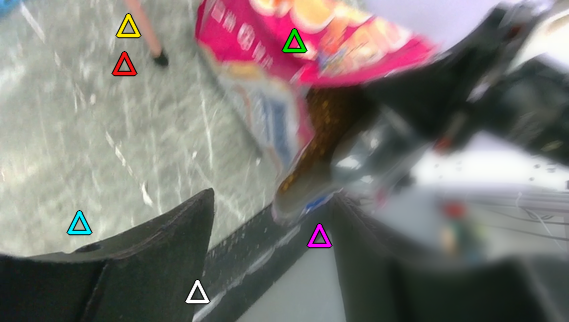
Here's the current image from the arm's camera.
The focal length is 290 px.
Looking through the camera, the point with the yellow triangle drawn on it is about 14.9 in away.
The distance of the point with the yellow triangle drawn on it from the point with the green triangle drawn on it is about 10.0 in.
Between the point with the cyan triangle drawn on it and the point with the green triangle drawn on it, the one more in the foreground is the point with the green triangle drawn on it.
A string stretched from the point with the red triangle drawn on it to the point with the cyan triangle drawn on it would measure 8.2 in.
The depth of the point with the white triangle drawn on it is 4.8 in.
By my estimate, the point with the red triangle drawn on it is 14.8 in from the camera.
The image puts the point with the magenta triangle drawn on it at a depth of 21.6 in.
